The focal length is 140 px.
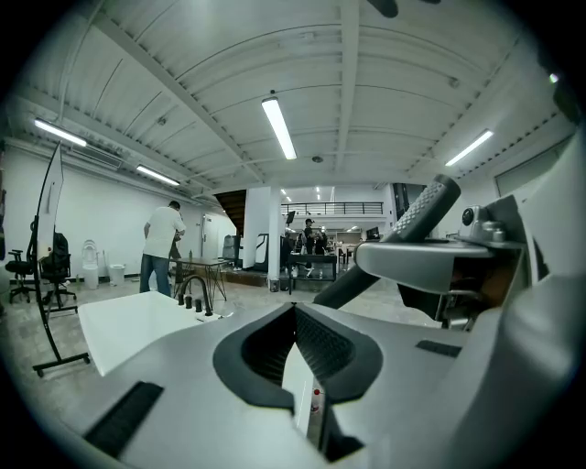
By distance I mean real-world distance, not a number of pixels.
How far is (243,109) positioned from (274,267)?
317.9cm

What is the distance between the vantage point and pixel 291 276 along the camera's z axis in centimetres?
296.9

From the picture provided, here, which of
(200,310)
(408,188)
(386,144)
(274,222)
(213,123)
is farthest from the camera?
(408,188)

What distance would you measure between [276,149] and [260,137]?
44.4cm

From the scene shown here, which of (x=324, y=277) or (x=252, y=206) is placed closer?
(x=324, y=277)

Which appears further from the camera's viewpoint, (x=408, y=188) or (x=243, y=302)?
(x=408, y=188)

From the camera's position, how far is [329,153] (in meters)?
2.41

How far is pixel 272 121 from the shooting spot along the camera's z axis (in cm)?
147.7

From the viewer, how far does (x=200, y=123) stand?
148.1 cm

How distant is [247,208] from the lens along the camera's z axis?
12.769 feet

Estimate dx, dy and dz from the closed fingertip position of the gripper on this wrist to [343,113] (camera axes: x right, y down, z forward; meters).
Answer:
(0.703, -1.693, 1.347)

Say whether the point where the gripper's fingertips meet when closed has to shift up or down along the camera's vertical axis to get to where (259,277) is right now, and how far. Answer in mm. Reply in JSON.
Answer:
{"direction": "down", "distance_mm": 1046}

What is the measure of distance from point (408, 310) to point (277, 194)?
12.378 ft

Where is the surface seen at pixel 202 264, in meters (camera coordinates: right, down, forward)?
(-1.393, 0.477, 1.951)

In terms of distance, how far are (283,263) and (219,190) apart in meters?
3.04

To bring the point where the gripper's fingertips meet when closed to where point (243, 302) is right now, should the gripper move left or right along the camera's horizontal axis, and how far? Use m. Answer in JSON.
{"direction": "left", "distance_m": 0.931}

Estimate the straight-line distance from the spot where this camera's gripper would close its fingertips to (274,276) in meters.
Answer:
3.34

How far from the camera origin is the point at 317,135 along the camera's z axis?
6.953ft

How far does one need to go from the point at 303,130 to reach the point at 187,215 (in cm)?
483.3

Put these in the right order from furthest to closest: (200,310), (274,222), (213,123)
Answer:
(274,222)
(213,123)
(200,310)

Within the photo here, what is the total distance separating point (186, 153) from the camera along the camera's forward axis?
7.722 ft

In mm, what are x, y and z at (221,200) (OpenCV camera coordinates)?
(-2546, -1237, 4663)

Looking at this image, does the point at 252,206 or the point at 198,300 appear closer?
the point at 198,300

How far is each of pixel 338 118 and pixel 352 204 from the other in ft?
12.90

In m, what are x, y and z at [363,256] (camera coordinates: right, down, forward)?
(0.062, 0.020, 0.110)

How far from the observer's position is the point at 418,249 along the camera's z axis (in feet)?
0.26

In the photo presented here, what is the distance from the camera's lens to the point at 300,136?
86.02 inches
